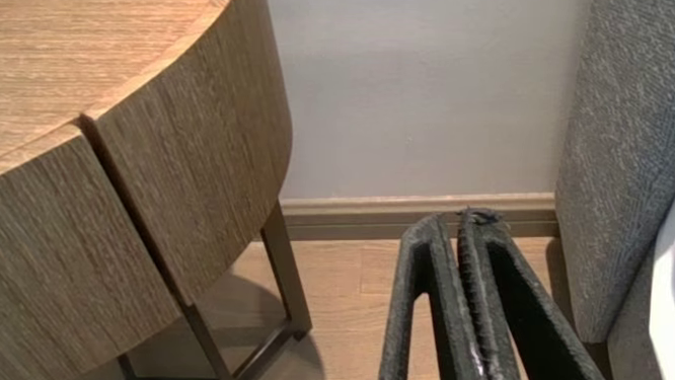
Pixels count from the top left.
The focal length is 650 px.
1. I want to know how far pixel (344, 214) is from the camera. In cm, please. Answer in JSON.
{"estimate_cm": 108.4}
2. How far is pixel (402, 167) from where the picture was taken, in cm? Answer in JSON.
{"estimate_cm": 101.2}
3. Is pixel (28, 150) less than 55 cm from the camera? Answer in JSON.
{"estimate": true}
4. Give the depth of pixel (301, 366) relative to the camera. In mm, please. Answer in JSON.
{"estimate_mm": 967}
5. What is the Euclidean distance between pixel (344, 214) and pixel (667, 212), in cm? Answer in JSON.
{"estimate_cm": 57.2}
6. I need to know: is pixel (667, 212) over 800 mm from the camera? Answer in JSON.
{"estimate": false}
